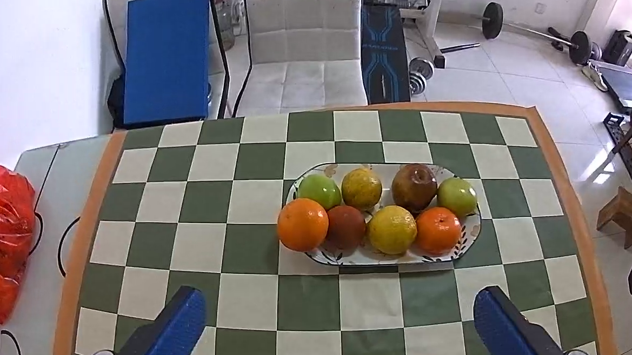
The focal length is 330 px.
Across the image, toward the large orange at column 304, row 221, which way does the brown fruit at column 415, row 187 need to go? Left or right?
left
Is the 0.036 m finger gap too small to fit the large orange at column 304, row 221? Answer yes or no.
yes
To reach the oval flower-patterned plate at column 364, row 255 in this image, which way should the brown fruit at column 415, row 187 go vertically?
down
Along the camera's axes, how far is it from the oval flower-patterned plate at column 364, row 255 to the large orange at column 304, row 221 in each of left/right, up/down and forward/back?
0.072 m left, 0.049 m up, 0.048 m back
